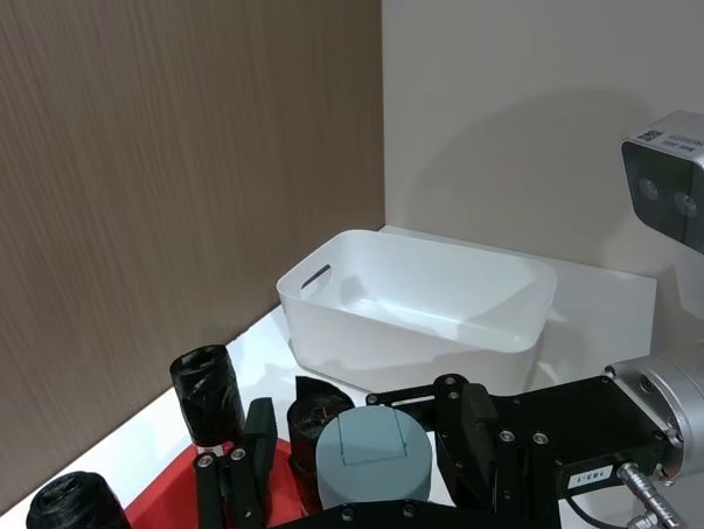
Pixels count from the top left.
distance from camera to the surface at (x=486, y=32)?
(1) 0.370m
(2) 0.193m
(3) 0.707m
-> 3
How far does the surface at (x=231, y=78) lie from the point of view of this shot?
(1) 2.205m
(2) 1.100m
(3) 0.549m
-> 3
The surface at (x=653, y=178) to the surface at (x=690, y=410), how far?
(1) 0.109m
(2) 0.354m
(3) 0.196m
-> 1
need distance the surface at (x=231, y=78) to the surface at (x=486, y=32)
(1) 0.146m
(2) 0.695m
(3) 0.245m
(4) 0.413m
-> 4
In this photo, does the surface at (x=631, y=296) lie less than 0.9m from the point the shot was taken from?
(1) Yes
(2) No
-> 1
